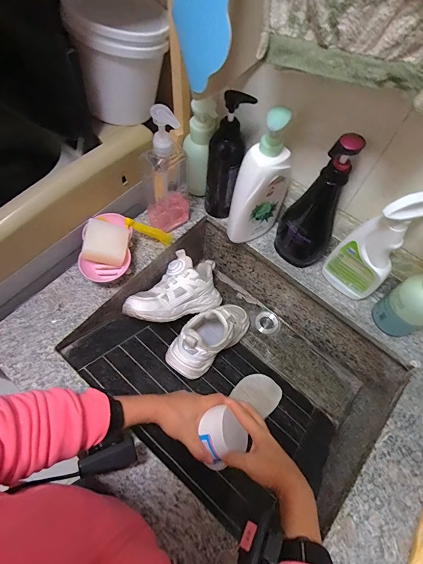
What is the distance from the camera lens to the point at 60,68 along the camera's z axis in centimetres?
83.4

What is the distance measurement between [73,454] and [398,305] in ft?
1.74

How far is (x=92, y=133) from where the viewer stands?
1.851 feet

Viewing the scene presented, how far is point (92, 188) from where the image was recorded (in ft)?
1.89

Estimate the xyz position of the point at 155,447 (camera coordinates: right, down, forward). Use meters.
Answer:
(-0.089, 0.263, 0.499)

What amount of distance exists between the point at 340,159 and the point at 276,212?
0.635 ft

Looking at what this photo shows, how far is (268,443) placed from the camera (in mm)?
418

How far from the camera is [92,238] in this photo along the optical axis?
0.57 meters

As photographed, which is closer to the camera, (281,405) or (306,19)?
(306,19)

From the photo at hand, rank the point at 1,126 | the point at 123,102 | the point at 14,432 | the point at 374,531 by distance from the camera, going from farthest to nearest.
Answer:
the point at 1,126 > the point at 123,102 > the point at 374,531 > the point at 14,432

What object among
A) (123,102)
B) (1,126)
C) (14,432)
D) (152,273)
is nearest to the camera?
(14,432)

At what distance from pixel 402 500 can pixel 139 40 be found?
801 mm

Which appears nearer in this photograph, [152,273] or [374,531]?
[374,531]

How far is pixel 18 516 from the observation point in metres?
0.24

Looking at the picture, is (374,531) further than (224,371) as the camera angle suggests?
No

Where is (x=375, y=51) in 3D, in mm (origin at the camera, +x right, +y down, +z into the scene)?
(163, -230, 312)

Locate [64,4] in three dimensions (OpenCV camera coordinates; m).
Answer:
(-0.220, -0.415, 0.469)

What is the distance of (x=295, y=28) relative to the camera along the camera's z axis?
0.35 metres

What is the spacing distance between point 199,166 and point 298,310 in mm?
390

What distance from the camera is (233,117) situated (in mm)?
513

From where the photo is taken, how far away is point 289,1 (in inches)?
13.09

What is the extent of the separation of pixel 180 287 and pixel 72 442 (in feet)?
1.22

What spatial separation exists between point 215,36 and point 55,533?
1.628 feet
